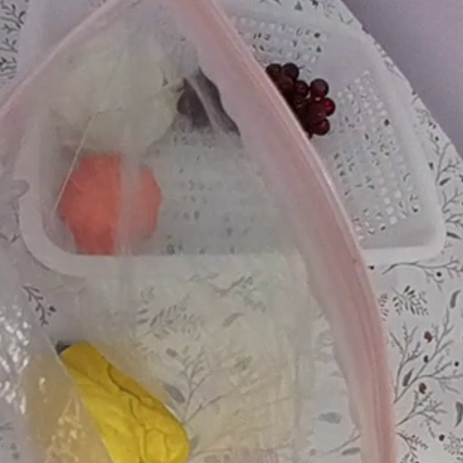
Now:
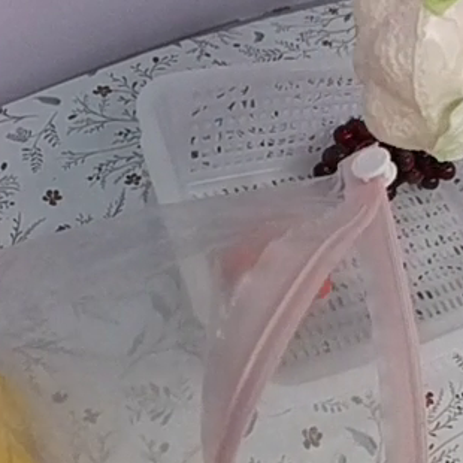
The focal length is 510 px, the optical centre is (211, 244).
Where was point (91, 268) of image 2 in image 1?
out of view
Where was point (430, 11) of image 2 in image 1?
moved
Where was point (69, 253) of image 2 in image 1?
out of view
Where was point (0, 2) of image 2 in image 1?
out of view
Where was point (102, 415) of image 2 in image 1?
out of view
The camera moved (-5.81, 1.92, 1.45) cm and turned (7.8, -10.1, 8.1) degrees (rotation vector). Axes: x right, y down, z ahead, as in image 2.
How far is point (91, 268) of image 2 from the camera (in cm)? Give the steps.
Same point in image 1: out of view, so can't triangulate
Depth by eye ≈ 40.6 cm
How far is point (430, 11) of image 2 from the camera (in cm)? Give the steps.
Same point in image 1: it moved, so can't triangulate
Depth by eye ≈ 18.1 cm
